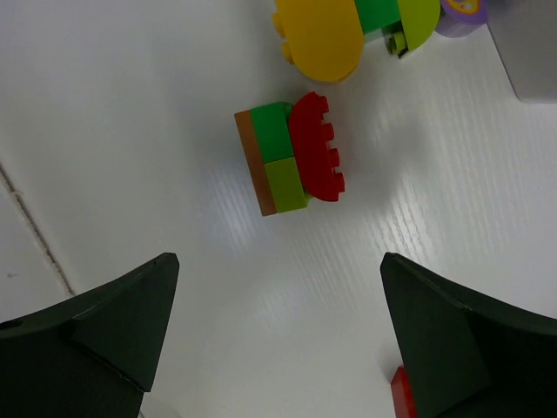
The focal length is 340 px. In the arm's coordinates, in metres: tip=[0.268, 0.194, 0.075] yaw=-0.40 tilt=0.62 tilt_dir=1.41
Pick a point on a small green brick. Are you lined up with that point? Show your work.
Small green brick: pixel (287, 191)
Where the gripper would land if it went straight down: (300, 211)
Error right in the image: about -0.005 m
Error up in the image: about 0.020 m
Image right, in the arm's axes = (cos(yaw), sin(yaw)) = (cos(-0.40), sin(-0.40)) = (0.921, -0.389)
Image up, in the arm's axes = (-sin(yaw), cos(yaw)) = (0.389, 0.921)
Move = error right * image right + error up * image up = -0.005 * (0.921, -0.389) + 0.020 * (0.389, 0.921) = (0.003, 0.020) m
Target = tip + move = (0.268, 0.194) + (0.003, 0.020) = (0.271, 0.214) m
Length of the move = sqrt(0.003^2 + 0.020^2) = 0.02022 m
Lined up (within 0.02 m)? 0.02022 >= 0.02, so no
